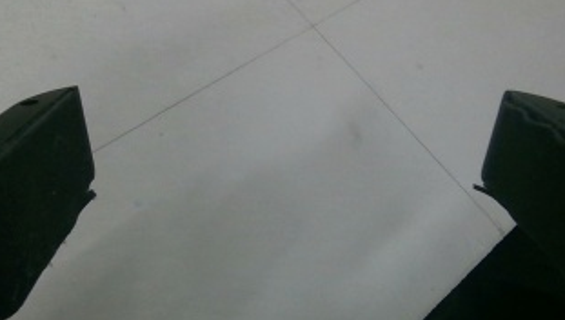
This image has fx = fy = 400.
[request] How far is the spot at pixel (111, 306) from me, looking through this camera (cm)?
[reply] 11.6
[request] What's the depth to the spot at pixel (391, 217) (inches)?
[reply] 5.5
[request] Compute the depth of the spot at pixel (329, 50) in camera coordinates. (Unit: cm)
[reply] 16.2
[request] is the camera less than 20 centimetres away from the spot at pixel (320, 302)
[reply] yes
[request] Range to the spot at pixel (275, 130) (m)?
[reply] 0.145
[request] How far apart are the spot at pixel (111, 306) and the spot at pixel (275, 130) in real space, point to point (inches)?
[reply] 3.1
